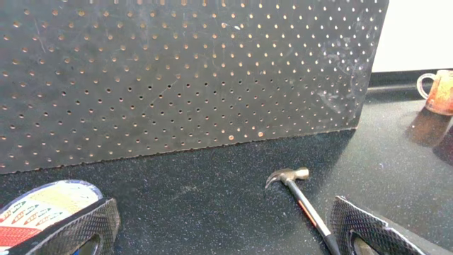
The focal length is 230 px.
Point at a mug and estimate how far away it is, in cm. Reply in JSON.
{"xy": [441, 92], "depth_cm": 49.7}
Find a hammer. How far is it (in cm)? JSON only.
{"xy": [301, 195], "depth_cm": 28.3}
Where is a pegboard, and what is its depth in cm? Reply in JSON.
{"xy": [177, 78], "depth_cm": 31.1}
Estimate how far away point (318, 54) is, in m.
0.355
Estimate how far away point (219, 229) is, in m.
0.246
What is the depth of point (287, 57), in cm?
34.3
